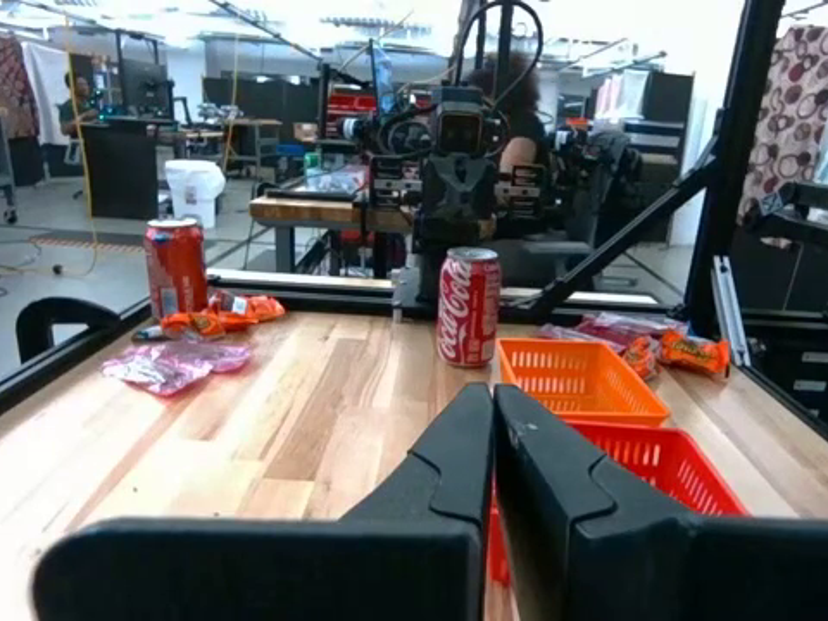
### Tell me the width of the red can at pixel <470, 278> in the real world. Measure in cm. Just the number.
6.3

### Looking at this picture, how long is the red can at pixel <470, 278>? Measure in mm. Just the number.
127

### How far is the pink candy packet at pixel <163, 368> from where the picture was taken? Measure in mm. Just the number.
562

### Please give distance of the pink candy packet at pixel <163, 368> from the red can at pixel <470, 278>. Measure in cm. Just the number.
32.4

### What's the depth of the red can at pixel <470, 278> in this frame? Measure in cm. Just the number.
58.3

